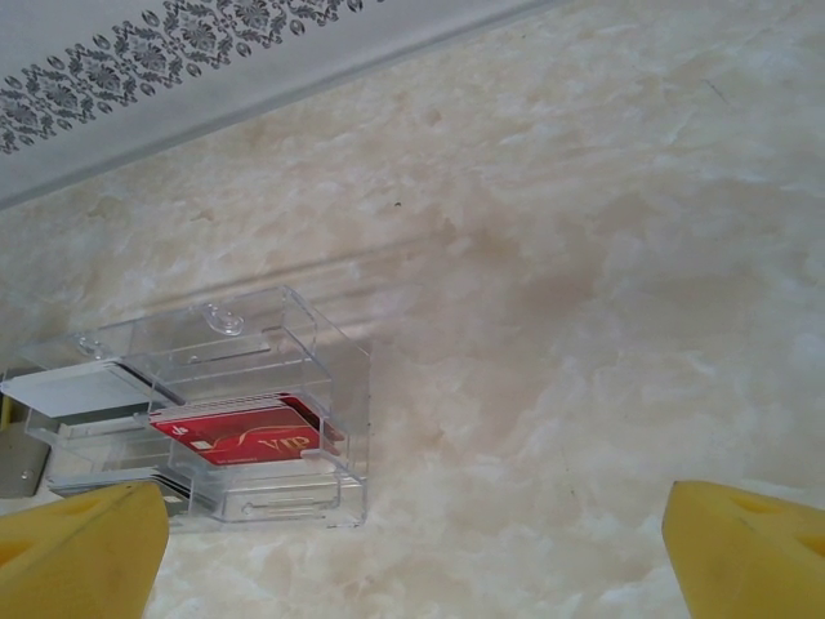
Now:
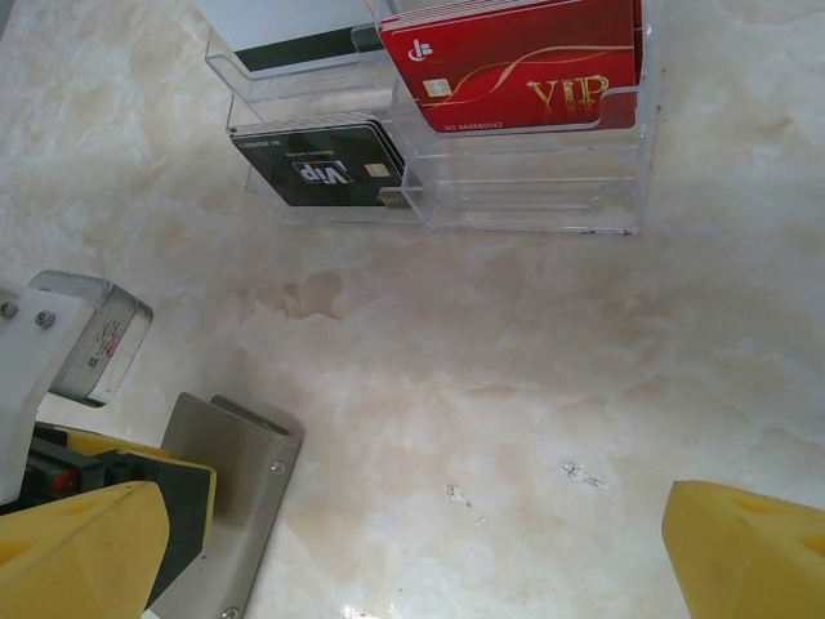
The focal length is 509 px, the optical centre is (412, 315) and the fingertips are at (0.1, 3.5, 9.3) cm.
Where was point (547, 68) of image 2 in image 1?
[267, 435]
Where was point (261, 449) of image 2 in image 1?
out of view
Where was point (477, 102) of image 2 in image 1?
[232, 450]
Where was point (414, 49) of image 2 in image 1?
[175, 430]
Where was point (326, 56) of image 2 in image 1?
[125, 416]
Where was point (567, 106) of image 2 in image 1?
[291, 450]
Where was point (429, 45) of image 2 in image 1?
[185, 428]
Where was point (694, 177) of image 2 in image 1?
[393, 477]
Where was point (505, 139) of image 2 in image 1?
[263, 466]
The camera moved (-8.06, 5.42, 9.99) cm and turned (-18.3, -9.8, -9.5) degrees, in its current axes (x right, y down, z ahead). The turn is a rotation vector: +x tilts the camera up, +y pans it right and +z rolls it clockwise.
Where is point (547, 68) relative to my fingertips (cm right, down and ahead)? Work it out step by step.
Match in image 1: (267, 435)
Lens distortion: small
Corrected for the turn = (267, 435) rotated by (18.3, 9.8, 9.5) degrees = (356, 252)
Shift in x = 356 - 547 = -191 px
Pixels from centre = 356 - 412 = -56 px
Depth = (focal length · move right - pixels from centre · move ahead) / shift = (509 · (-8.06) - (-56) · 9.99) / (-191) = (-4102.54 - (-559.44)) / (-191) = -3543.1 / (-191) = 18.6 cm
Right of the camera = (x - centre x) · depth / focal length = (547 - 412) · 18.6 / 509 = 4.9 cm
Down from the camera = (y - centre y) · depth / focal length = (68 - 315) · 18.6 / 509 = -9.0 cm
From the fingertips = (right, down, depth) - fingertips = (4.9, -9.0, 18.6) - (0.1, 3.5, 9.3) = (4.8, -12.5, 9.3) cm
Between the fingers? no
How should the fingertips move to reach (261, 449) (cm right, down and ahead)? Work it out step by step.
Match in image 1: out of view, so can't triangulate
Depth ≈ 24.5 cm
Right of the camera = (x - centre x) · depth / focal length = (261 - 412) · 24.5 / 509 = -7.3 cm
Down from the camera = (y - centre y) · depth / focal length = (449 - 315) · 24.5 / 509 = 6.4 cm
From the fingertips = (right, down, depth) - fingertips = (-7.3, 6.4, 24.5) - (0.1, 3.5, 9.3) = (-7.4, 2.9, 15.2) cm
Between the fingers? no
